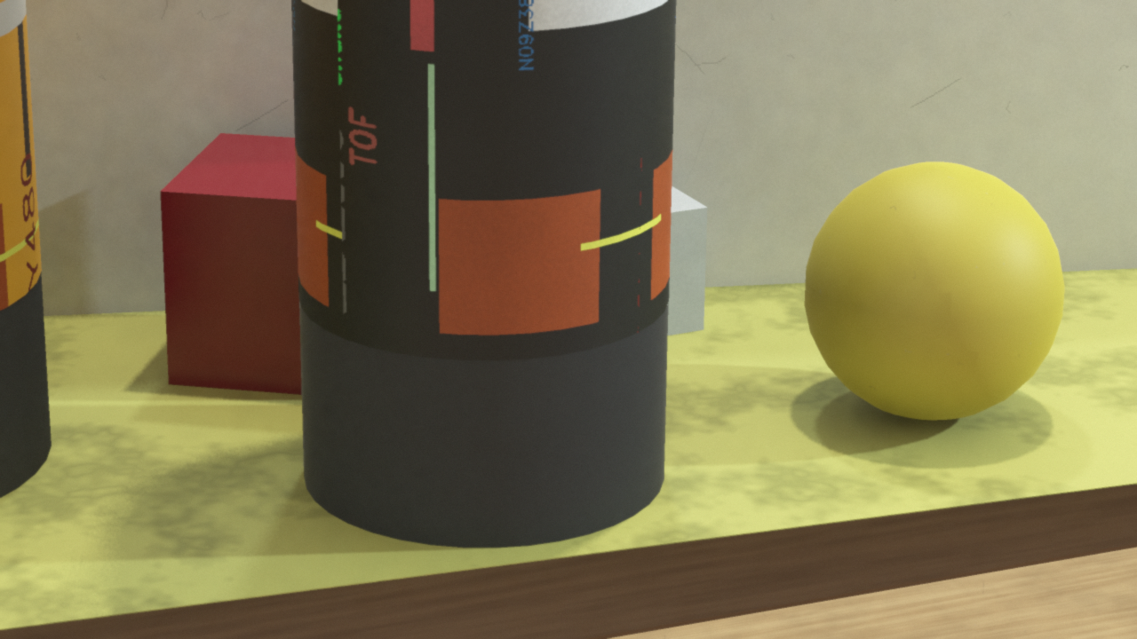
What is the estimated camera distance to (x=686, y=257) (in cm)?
65.9

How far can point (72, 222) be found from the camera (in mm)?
665

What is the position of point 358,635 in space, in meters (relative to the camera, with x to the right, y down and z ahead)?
(-0.042, 0.063, 0.555)

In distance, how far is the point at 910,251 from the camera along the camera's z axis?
0.585 meters

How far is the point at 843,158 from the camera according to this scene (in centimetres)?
69.0

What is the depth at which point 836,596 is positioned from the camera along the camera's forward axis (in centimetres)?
59.7

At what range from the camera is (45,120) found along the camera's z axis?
655 millimetres

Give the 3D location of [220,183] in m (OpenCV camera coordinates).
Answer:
(-0.078, -0.030, 0.621)

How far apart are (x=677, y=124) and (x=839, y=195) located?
0.152 ft

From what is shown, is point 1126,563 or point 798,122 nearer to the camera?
point 798,122

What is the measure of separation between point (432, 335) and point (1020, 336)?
0.437 ft

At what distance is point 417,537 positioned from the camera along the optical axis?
1.812ft

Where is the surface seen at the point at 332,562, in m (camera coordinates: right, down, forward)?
(-0.046, 0.048, 0.544)

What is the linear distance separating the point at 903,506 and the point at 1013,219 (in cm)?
6.8

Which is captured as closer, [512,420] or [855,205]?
[512,420]

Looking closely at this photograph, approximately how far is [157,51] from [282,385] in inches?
3.50

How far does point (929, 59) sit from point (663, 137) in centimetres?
15.6

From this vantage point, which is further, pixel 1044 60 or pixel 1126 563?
pixel 1126 563

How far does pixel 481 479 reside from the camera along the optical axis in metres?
0.546

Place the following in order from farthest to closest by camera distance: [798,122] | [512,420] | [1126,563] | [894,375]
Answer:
[1126,563]
[798,122]
[894,375]
[512,420]

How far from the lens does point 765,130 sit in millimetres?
684

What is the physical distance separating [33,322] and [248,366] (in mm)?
64

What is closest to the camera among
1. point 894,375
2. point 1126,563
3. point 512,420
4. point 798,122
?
point 512,420
